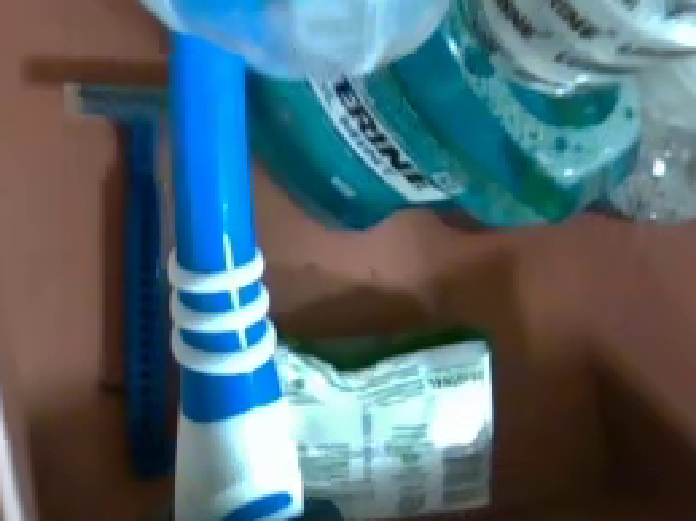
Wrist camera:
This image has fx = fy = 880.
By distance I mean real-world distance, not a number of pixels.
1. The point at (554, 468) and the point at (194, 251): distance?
25.8cm
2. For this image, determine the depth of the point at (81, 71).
25.4cm
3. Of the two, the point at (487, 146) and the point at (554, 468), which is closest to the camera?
the point at (487, 146)
